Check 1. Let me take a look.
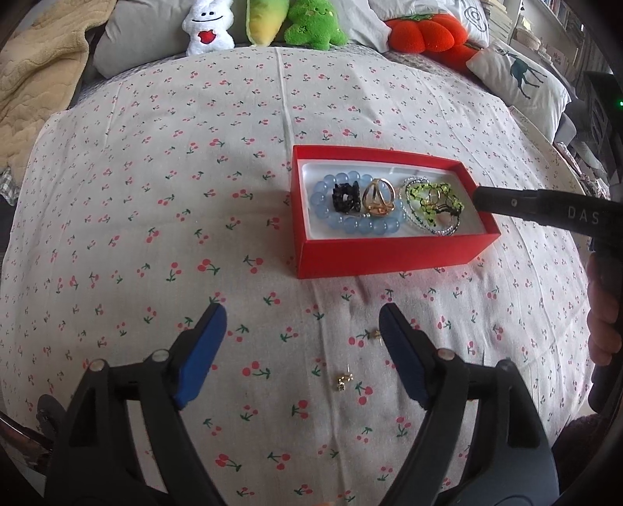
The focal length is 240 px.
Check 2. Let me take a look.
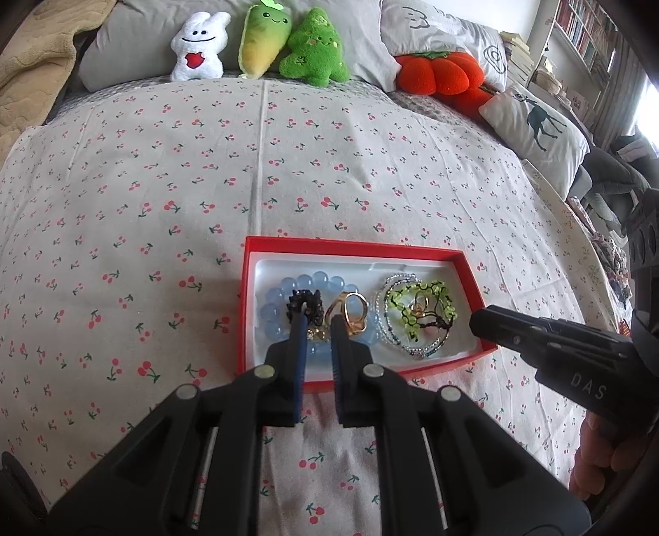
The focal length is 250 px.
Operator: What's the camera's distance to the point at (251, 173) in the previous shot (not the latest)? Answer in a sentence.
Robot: The photo places the point at (251, 173) in the previous shot (not the latest) at a depth of 22.9 centimeters.
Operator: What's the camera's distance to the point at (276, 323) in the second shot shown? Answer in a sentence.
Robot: The distance from the camera to the point at (276, 323) in the second shot shown is 14.3 centimeters.
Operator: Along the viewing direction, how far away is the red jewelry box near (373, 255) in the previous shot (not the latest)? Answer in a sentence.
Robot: The z-distance from the camera to the red jewelry box near (373, 255) in the previous shot (not the latest) is 16.1 centimeters.
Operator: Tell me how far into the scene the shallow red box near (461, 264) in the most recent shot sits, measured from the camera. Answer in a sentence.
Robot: The shallow red box near (461, 264) in the most recent shot has a depth from the camera of 19.5 centimeters.
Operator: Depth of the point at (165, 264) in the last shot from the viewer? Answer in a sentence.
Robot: Looking through the camera, the point at (165, 264) in the last shot is about 18.2 centimeters away.
